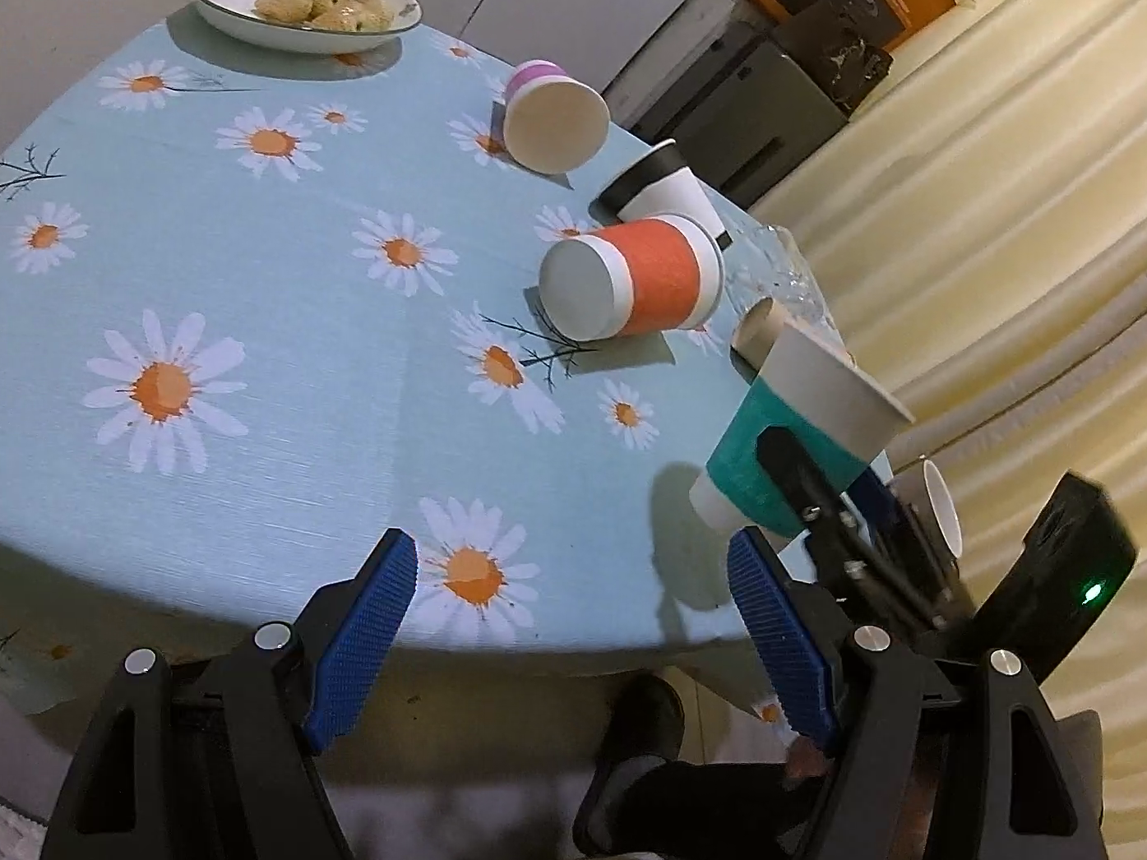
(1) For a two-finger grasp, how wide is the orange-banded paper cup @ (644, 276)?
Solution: 5.9 centimeters
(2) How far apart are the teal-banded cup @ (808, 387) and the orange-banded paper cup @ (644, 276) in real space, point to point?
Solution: 10.5 centimeters
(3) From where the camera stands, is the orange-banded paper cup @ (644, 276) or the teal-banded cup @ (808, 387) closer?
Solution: The teal-banded cup
